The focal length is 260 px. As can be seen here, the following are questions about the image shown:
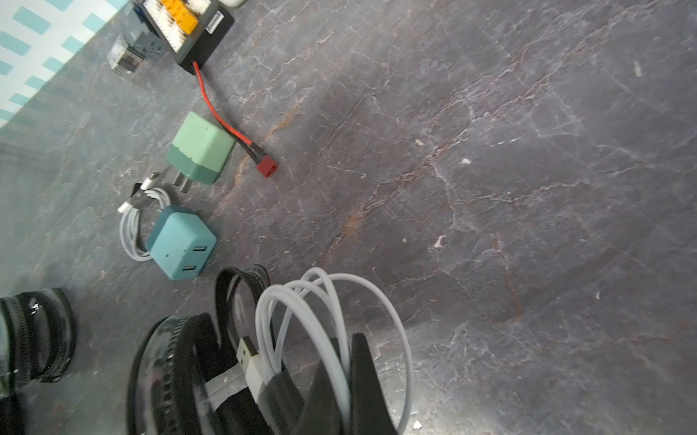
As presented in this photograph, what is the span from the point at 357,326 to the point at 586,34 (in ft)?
0.656

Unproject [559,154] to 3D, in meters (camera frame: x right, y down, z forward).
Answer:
(0.111, -0.031, 0.136)

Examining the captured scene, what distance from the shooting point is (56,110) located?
370 millimetres

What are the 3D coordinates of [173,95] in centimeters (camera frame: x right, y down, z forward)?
(-18.9, -12.3, 26.6)

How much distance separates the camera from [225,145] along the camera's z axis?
212mm

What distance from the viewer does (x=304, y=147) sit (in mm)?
196

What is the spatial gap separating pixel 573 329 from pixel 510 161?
0.274 feet

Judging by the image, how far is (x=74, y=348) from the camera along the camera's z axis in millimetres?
272

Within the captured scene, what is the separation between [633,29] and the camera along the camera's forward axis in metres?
0.132

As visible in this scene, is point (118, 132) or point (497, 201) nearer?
point (497, 201)

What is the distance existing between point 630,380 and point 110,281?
0.405 m

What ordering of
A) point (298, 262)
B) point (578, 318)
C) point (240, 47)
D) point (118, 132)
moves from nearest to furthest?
1. point (578, 318)
2. point (298, 262)
3. point (240, 47)
4. point (118, 132)

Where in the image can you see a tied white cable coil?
(135, 225)

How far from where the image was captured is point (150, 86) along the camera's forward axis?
0.285m

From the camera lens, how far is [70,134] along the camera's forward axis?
0.342 metres

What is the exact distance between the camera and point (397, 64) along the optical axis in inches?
6.93

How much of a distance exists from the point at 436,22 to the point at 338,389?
0.203 m

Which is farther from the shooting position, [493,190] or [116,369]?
[116,369]
